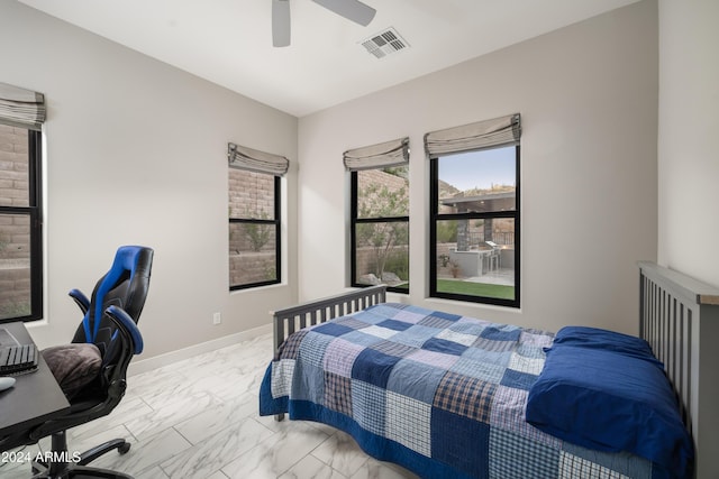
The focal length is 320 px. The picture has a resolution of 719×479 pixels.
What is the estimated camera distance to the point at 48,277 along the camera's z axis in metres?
2.30

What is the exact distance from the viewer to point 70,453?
5.57ft

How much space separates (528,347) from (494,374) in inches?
18.9

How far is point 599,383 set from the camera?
112 centimetres

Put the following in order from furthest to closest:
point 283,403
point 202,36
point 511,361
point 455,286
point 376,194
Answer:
point 376,194 > point 455,286 > point 202,36 > point 283,403 > point 511,361

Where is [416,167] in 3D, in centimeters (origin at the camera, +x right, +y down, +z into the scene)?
(57, -72, 317)

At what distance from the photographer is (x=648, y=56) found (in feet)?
6.97

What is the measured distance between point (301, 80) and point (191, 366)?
115 inches

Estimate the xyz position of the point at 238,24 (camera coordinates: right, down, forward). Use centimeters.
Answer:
(-89, -159, 234)

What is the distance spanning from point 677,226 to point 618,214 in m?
0.60

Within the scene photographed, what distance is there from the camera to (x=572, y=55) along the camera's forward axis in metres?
2.39

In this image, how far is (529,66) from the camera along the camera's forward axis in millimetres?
2557

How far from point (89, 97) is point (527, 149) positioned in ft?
11.4

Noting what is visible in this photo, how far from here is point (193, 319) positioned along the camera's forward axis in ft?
10.2

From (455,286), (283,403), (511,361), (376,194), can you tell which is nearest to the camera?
(511,361)

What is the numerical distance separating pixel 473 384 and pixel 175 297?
8.97 ft

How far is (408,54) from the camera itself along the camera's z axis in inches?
108

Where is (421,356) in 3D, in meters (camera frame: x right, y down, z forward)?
(0.33, 0.61, 1.67)

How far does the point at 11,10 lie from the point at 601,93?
4118 millimetres

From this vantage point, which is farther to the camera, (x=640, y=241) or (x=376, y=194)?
(x=376, y=194)

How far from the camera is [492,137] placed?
2682 mm

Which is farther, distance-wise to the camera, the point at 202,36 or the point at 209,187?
the point at 209,187

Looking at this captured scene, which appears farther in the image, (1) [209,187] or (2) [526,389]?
(1) [209,187]
